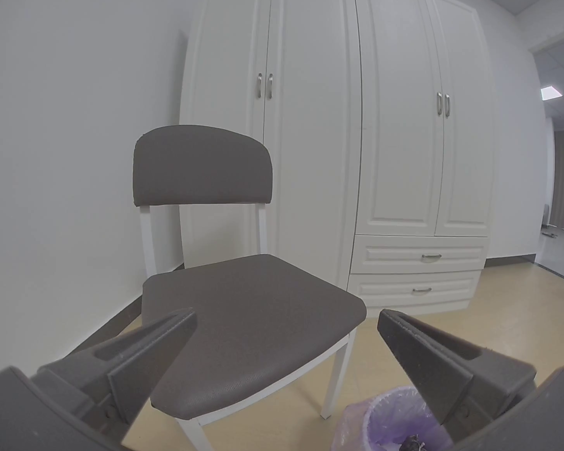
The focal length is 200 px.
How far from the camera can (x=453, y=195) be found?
0.738 metres

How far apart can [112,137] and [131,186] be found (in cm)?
23.7

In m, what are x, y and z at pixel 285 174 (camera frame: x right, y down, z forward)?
(0.015, -0.205, 0.793)

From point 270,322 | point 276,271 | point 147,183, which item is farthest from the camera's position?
point 276,271

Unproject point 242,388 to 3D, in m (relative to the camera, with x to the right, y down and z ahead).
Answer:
(-0.046, 0.191, 0.196)

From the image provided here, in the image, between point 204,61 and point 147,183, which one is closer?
point 147,183

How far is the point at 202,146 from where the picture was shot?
47.0cm

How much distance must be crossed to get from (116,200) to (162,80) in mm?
719

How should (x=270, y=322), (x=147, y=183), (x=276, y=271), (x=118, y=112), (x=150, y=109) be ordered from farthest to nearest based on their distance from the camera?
(x=150, y=109), (x=118, y=112), (x=276, y=271), (x=147, y=183), (x=270, y=322)

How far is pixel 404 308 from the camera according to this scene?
2.927 ft

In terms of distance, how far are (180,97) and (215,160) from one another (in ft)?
3.152

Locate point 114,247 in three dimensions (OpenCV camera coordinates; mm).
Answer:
(-721, 103, 715)

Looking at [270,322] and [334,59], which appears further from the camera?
[334,59]

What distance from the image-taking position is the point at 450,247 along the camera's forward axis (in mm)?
788

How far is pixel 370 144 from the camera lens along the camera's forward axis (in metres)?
0.732

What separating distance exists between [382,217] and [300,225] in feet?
1.155

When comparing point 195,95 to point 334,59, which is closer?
point 334,59

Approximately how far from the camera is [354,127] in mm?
722

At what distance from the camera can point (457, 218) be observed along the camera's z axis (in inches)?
29.93

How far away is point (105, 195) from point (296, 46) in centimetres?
100.5

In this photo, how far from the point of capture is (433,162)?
28.23 inches

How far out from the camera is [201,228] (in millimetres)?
873

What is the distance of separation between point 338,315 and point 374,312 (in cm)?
74.6
